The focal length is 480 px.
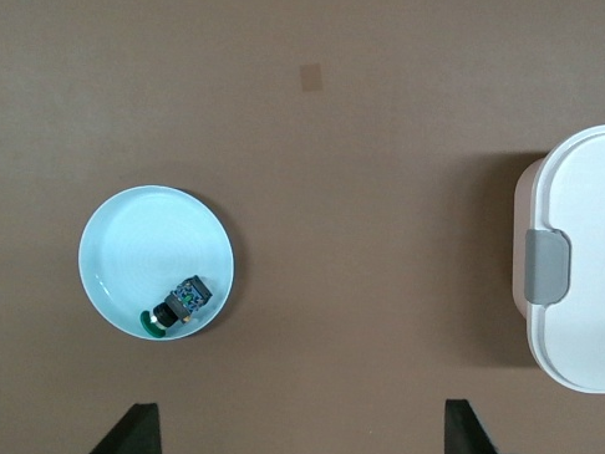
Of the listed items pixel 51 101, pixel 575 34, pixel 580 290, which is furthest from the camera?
pixel 51 101

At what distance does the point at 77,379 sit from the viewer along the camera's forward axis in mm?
627

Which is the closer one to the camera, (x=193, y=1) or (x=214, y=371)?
(x=193, y=1)

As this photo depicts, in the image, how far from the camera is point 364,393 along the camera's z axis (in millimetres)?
590

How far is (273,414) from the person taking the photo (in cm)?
60.6

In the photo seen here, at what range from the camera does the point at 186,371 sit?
0.610 metres

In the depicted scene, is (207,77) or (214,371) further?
(214,371)

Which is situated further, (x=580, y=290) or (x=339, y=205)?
(x=339, y=205)

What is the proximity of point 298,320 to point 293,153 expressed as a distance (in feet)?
0.657

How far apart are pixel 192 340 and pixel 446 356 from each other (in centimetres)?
31.2

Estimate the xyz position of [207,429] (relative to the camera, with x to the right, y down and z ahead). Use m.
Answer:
(-0.120, 0.257, 0.617)

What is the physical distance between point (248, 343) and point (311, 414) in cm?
12.0

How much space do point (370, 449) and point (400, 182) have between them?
13.24 inches

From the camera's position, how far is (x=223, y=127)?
570 mm

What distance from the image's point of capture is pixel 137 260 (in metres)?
0.596

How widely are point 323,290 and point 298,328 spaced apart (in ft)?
0.188

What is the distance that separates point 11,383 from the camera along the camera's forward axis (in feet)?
2.089

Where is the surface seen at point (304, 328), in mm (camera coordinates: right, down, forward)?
(3, 124, 589)

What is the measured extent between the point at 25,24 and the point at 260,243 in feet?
1.222

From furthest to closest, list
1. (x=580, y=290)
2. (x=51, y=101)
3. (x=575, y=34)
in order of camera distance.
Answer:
(x=51, y=101) → (x=575, y=34) → (x=580, y=290)

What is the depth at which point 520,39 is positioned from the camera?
1.718ft

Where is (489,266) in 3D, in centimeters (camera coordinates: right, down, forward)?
(22.2, 4.7, 55.6)

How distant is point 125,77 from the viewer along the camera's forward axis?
57.5 cm
